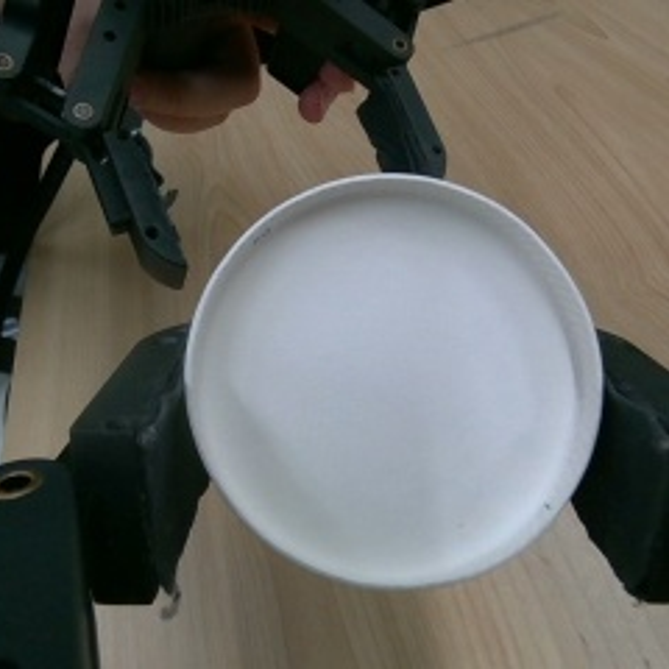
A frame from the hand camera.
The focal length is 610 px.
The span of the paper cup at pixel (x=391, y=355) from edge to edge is 0.054m.
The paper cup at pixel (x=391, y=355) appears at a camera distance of 0.082m.
